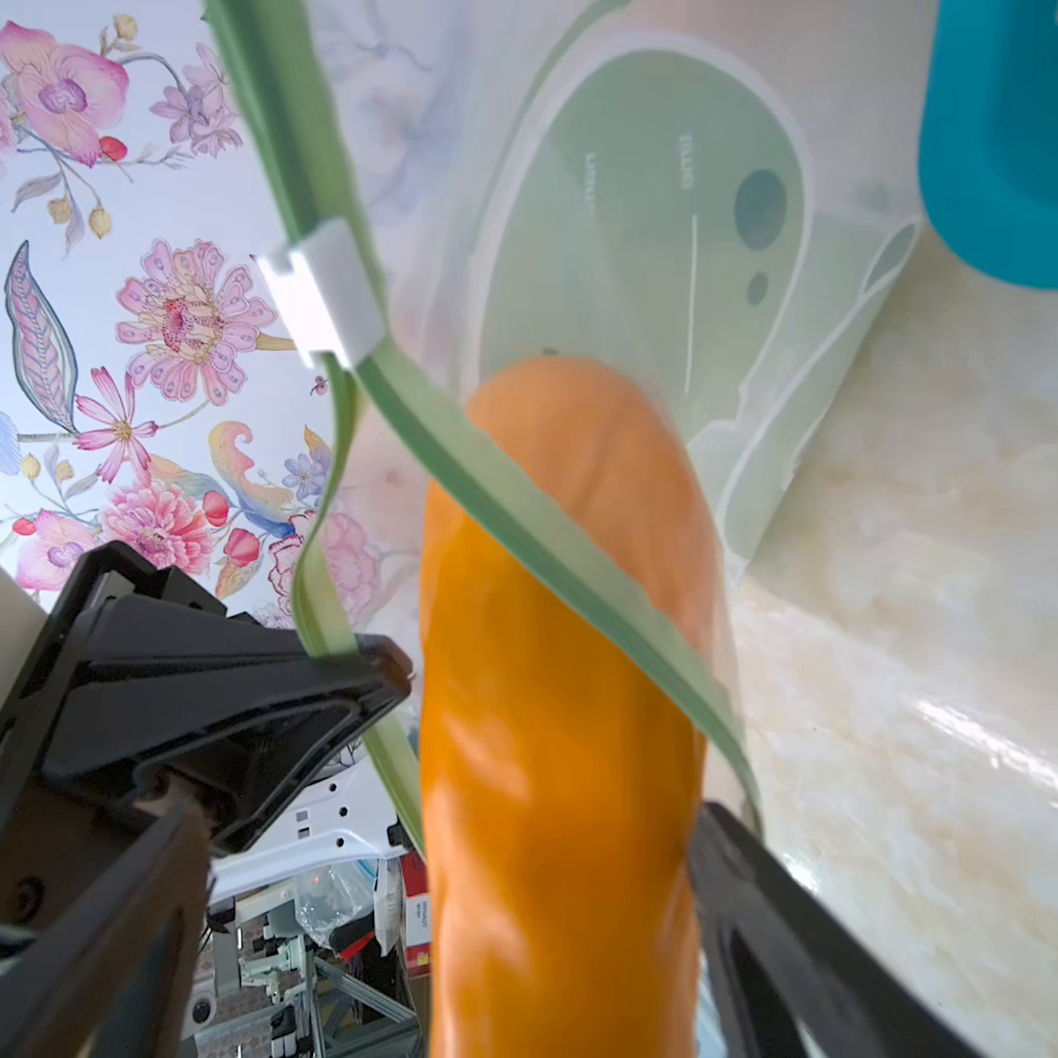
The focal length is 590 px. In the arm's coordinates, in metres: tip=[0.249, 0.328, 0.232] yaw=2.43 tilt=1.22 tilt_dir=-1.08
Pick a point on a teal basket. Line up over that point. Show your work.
Teal basket: at (1050, 185)
Spot straight below the gripper: (462, 844)
Offset right in the image ≈ 0.011 m
Offset up in the image ≈ 0.107 m
Image right, in the arm's axes = (cos(yaw), sin(yaw)) = (cos(2.43), sin(2.43)) = (-0.757, 0.653)
Image up, in the arm's axes = (-sin(yaw), cos(yaw)) = (-0.653, -0.757)
Move = offset right * image right + offset up * image up = 0.011 * (-0.757, 0.653) + 0.107 * (-0.653, -0.757) = (-0.078, -0.074) m
Target = tip + move = (0.249, 0.328) + (-0.078, -0.074) = (0.171, 0.254) m
Length of the move = sqrt((-0.078)^2 + (-0.074)^2) = 0.108 m
Lined up before moving (within 0.02 m)? 0.108 >= 0.02, so no
